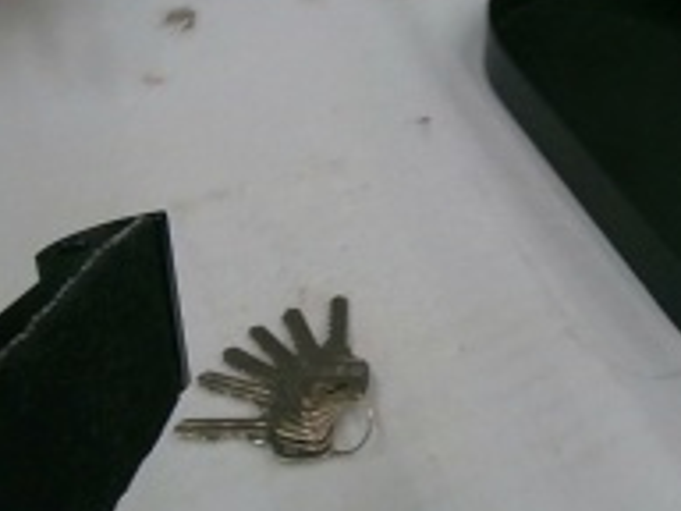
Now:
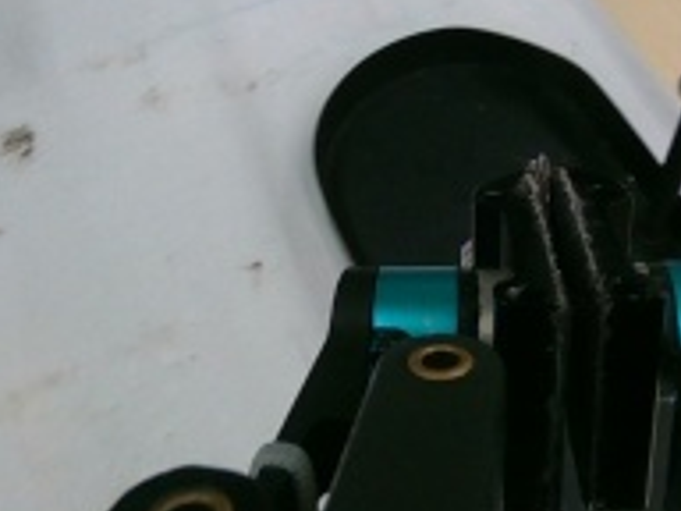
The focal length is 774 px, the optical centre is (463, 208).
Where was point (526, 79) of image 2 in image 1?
[669, 3]
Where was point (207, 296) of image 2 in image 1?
[376, 140]
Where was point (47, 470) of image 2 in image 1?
[216, 268]
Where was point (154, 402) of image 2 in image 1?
[327, 219]
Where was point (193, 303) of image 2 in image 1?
[362, 144]
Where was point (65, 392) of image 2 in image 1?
[233, 206]
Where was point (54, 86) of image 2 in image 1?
out of view
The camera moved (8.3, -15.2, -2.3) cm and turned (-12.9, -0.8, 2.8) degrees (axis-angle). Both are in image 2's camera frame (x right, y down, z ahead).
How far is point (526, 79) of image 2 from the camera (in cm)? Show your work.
In image 1: (669, 3)
Lens distortion: small
With the camera's turn undone = (669, 3) rotated by (12.9, 0.8, -2.8) degrees = (685, -212)
Disparity in y = -212 - 79 = -291 px
Pixels from centre = -212 - 208 = -420 px
Depth = (focal length × move down - pixels from centre × move ahead) / disparity = (774 × (-15.2) - (-420) × (-2.3)) / (-291) = (-11764.8 - 966) / (-291) = -12730.8 / (-291) = 43.7 cm
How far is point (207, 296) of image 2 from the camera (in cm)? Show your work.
In image 1: (376, 140)
Lens distortion: small
With the camera's turn undone = (376, 140) rotated by (12.9, 0.8, -2.8) degrees = (375, -38)
Disparity in y = -38 - 296 = -334 px
Pixels from centre = -38 - 208 = -246 px
Depth = (focal length × move down - pixels from centre × move ahead) / disparity = (774 × (-15.2) - (-246) × (-2.3)) / (-334) = (-11764.8 - 565.8) / (-334) = -12330.6 / (-334) = 36.9 cm
